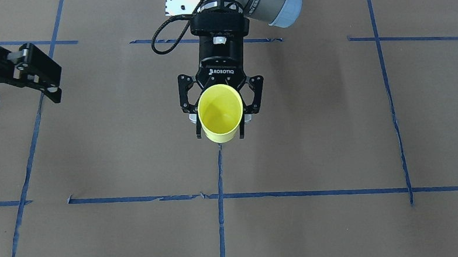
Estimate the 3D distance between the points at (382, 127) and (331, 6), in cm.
36.5
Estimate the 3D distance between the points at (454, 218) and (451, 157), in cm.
13.7
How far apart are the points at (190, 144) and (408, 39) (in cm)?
61.3
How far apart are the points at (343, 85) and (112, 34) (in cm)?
57.9
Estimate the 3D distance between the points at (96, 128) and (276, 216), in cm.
43.4
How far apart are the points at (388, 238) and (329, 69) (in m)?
0.41
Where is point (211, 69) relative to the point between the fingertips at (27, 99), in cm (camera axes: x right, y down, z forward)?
24.6, -6.2, 10.8
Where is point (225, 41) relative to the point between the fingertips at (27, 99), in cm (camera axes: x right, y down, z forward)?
27.0, -10.6, 9.2
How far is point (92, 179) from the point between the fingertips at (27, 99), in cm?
31.0
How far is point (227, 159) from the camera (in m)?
0.87
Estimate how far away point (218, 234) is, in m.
0.81
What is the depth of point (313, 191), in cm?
84.8
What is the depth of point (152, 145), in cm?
87.8
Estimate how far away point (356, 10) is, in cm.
106.0
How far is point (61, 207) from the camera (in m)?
0.81
